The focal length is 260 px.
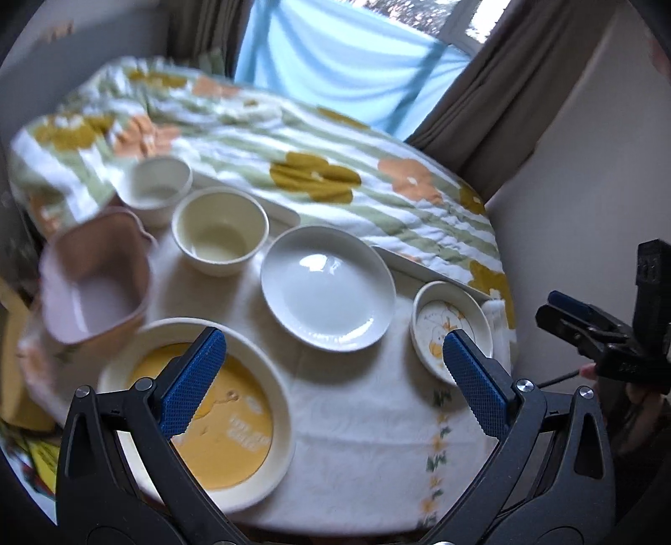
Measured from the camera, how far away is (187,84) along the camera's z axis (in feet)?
2.69

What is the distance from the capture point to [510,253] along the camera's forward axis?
3.357 feet

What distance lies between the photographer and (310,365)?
0.936ft

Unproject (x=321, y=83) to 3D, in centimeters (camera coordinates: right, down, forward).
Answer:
(-7.4, -94.3, 116.0)

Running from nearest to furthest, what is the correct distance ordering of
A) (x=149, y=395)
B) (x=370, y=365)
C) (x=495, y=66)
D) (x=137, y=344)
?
(x=149, y=395) → (x=137, y=344) → (x=370, y=365) → (x=495, y=66)

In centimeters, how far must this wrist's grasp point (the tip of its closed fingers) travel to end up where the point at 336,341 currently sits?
19.4

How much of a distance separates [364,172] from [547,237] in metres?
0.83

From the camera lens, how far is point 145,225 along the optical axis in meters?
0.28

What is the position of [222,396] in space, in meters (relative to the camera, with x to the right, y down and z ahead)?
(-0.116, 0.143, 0.221)

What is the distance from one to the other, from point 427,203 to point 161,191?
2.948 ft

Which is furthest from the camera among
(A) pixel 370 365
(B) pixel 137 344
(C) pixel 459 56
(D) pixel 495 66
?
(C) pixel 459 56

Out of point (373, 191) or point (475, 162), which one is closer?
point (373, 191)

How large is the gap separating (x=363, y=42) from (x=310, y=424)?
1528 millimetres

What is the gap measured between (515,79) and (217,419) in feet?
5.43

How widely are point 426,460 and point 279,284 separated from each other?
31.8 centimetres

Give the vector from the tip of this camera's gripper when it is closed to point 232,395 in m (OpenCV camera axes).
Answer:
(-0.107, 0.108, 0.094)

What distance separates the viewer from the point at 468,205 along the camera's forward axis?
110.2cm

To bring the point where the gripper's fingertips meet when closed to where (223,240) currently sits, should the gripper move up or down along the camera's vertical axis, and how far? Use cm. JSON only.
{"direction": "up", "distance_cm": 5.8}

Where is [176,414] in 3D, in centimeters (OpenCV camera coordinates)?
(-5.2, 5.1, 6.1)

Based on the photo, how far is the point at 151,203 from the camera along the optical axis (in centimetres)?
31.4

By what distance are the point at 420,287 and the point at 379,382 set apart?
185 millimetres

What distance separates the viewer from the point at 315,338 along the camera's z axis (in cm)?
30.5

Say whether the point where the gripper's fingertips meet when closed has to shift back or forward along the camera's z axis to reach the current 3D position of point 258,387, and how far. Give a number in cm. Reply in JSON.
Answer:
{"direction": "forward", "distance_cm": 11.0}

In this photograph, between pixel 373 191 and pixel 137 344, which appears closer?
pixel 137 344

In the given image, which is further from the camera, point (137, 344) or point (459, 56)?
point (459, 56)

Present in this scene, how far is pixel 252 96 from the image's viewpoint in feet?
3.02

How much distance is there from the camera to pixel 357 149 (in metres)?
0.98
